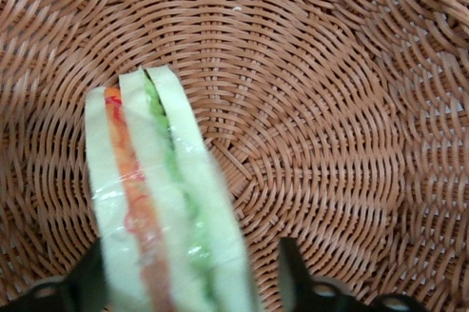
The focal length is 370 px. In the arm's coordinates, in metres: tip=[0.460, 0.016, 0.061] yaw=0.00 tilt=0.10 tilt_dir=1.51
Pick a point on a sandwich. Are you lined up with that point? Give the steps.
Sandwich: pixel (167, 215)
Where the gripper would land: (198, 251)
Offset right in the image ≈ -0.009 m
Offset up in the image ≈ 0.024 m
Image right, in the arm's axes = (cos(yaw), sin(yaw)) = (cos(0.00), sin(0.00)) = (1.000, 0.000)
Image up, in the arm's axes = (-sin(yaw), cos(yaw)) = (0.000, 1.000)
Move = offset right × image right + offset up × image up = -0.009 × (1.000, 0.000) + 0.024 × (0.000, 1.000) = (-0.009, 0.024) m
Goal = tip + move = (0.460, 0.016) + (-0.009, 0.024) = (0.451, 0.040) m
Length of the move = √((-0.009)² + 0.024²) = 0.026 m
Lined up (within 0.02 m)? 0.026 ≥ 0.02, so no
